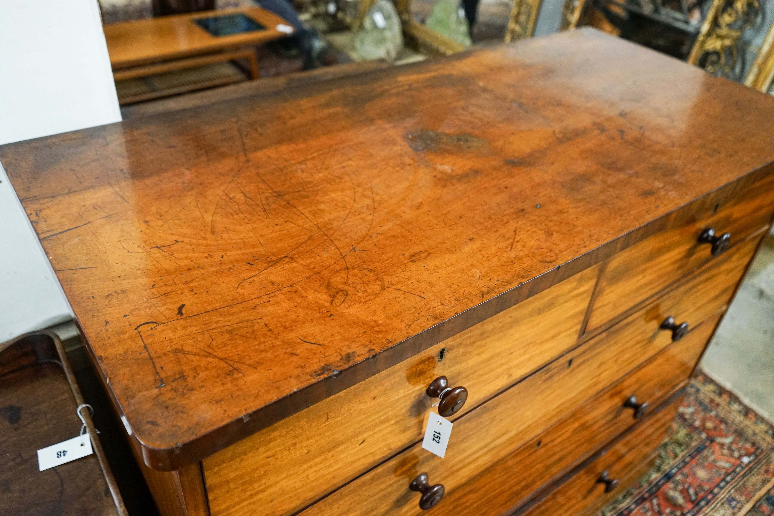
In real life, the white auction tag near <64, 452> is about 5.2 cm long.
